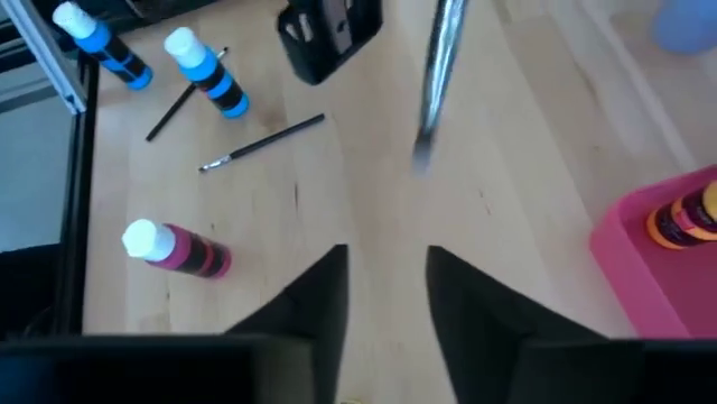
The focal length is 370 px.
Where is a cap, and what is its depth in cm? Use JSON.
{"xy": [148, 237], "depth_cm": 24.9}
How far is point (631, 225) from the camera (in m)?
0.285
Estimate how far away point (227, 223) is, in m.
0.353
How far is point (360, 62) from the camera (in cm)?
38.7
